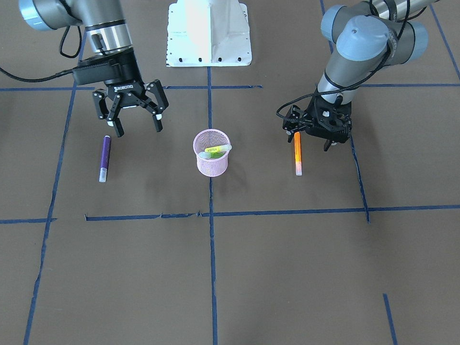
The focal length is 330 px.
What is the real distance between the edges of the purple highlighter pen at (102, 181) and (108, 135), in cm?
13.2
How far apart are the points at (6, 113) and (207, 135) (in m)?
0.58
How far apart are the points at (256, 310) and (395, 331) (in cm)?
31.4
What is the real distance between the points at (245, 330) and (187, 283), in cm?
16.4
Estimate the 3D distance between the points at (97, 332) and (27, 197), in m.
0.38
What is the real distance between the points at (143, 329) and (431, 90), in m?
1.05
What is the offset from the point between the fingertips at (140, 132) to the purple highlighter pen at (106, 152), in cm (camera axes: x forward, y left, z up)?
16.4, 13.8, -3.1
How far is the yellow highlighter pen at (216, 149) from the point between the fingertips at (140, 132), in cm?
19.9
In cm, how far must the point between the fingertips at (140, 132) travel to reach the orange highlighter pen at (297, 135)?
43.6
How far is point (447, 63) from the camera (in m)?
1.07
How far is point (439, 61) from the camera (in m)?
1.08
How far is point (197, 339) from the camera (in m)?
0.72
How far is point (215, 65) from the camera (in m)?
1.03
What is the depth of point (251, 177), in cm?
88.1
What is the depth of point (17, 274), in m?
0.76
